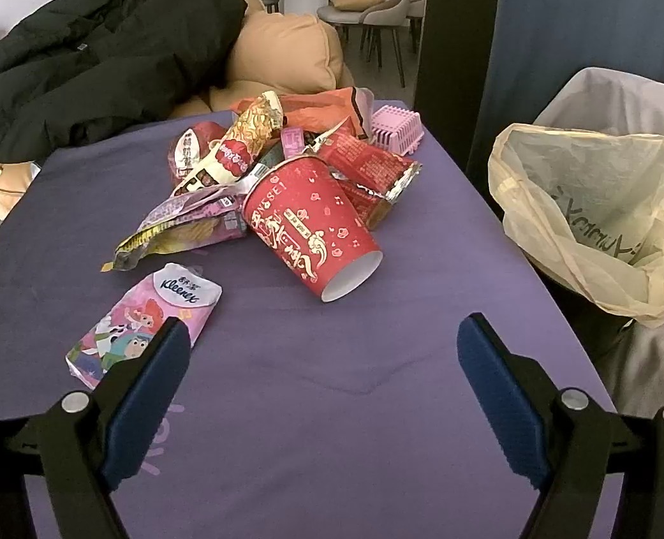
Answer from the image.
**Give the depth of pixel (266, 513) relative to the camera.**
Roughly 167 mm from the viewpoint.

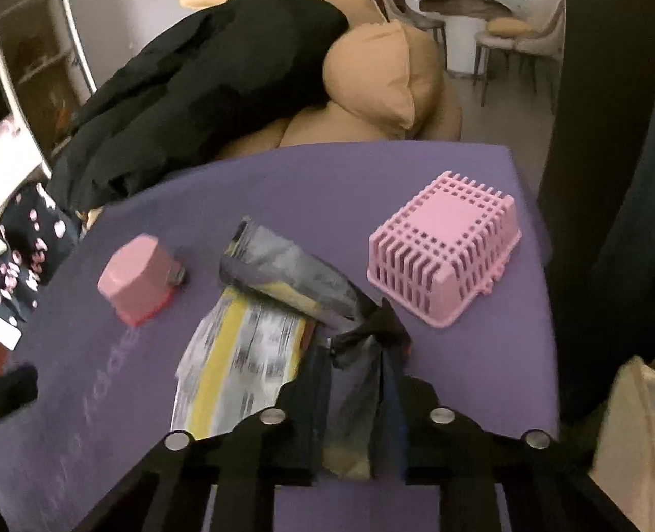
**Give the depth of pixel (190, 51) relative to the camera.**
Roughly 518 mm from the viewpoint.

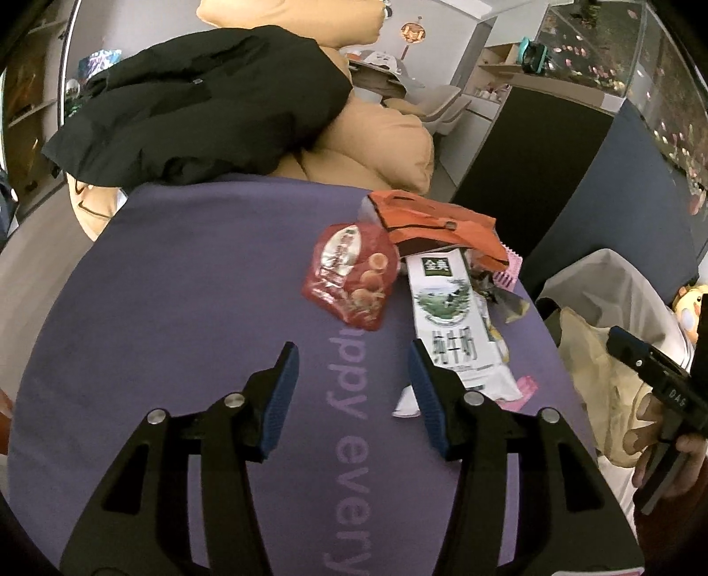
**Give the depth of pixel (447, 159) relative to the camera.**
Roughly 2608 mm from the viewpoint.

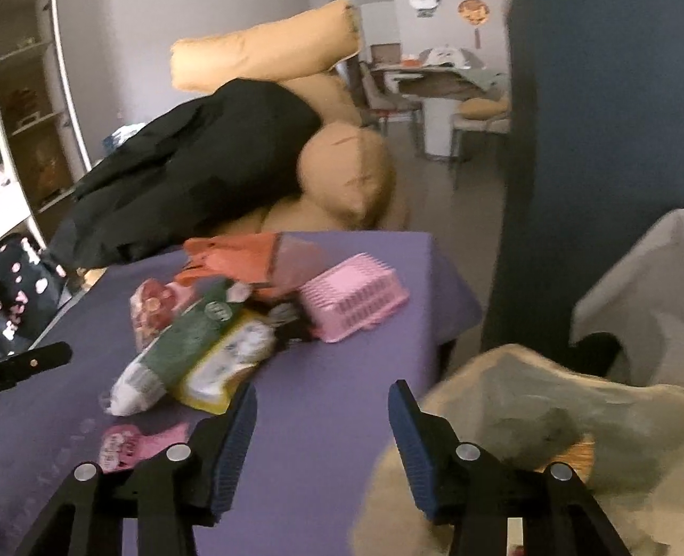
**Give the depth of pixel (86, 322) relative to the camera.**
Roughly 365 mm from the viewpoint.

